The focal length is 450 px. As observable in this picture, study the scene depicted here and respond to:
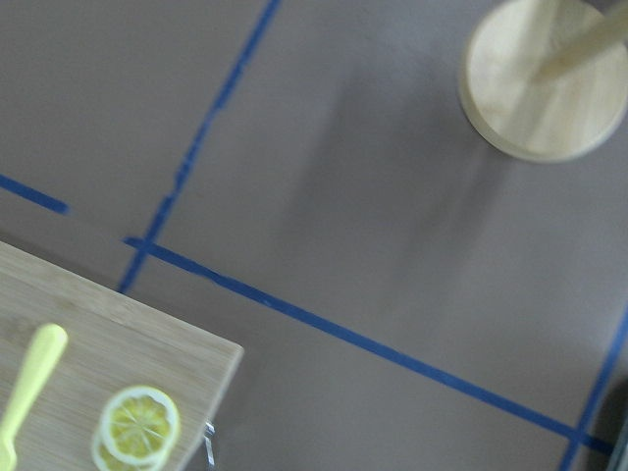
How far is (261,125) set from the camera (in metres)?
0.384

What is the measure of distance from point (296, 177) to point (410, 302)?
0.468 ft

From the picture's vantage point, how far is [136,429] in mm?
346

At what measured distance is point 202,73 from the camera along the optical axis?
15.14 inches

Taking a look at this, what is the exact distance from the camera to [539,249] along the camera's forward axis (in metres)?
0.388

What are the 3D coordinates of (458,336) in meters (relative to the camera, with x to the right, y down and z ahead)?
(0.120, 0.086, 0.381)

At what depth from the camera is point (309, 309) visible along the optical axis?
377 mm

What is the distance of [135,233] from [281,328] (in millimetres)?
143

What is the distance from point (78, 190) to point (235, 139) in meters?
0.135

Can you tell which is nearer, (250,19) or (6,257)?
(6,257)

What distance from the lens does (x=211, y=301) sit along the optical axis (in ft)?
1.225

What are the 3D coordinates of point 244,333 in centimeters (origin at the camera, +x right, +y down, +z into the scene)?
(-5.8, 8.2, 37.3)

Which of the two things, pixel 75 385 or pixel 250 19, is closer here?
pixel 75 385

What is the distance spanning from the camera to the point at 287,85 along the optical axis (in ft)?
1.270

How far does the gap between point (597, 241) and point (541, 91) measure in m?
0.138

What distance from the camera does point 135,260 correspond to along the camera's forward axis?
373 mm

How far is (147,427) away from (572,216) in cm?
38.9

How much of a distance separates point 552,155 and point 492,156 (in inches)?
1.98

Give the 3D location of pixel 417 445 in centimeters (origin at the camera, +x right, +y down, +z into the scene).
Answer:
(8.4, 17.5, 37.4)

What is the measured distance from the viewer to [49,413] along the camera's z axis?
0.348 metres
